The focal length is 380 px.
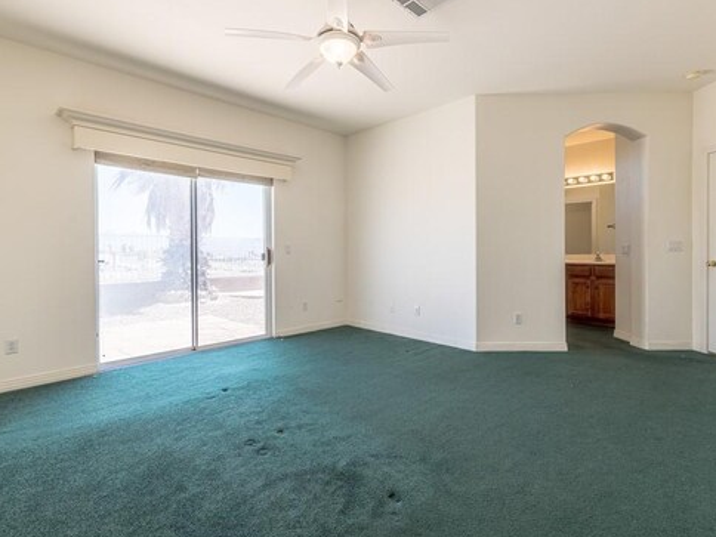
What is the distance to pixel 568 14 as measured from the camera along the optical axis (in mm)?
2671

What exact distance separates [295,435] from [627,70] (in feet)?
14.3

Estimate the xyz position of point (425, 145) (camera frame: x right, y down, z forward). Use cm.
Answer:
(85, -157, 475)

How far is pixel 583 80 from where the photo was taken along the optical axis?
12.4 feet

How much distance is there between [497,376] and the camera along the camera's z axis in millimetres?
3449

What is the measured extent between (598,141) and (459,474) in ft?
20.0

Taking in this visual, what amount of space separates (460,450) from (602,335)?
12.6 feet

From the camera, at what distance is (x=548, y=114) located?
4161mm

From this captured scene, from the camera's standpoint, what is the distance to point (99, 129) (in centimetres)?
338

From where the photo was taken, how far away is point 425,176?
15.7ft

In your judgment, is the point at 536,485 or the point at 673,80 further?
the point at 673,80

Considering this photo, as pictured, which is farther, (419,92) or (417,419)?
(419,92)

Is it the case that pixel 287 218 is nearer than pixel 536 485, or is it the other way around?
pixel 536 485

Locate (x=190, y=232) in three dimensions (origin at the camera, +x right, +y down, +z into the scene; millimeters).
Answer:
(-1898, -407, 4218)

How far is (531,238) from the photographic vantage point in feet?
13.9

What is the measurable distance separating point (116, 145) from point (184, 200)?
2.80ft

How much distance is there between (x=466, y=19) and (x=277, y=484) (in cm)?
326

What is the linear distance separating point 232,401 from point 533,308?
10.7 ft

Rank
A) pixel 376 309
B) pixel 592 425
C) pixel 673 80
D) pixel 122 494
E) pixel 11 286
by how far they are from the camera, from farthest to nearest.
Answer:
pixel 376 309, pixel 673 80, pixel 11 286, pixel 592 425, pixel 122 494

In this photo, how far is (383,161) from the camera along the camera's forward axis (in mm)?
5244

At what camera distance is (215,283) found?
4.48 metres

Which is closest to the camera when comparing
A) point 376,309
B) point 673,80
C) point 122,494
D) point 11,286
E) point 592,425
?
point 122,494

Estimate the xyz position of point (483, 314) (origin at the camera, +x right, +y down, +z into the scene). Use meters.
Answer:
(1.41, 0.51, 4.30)
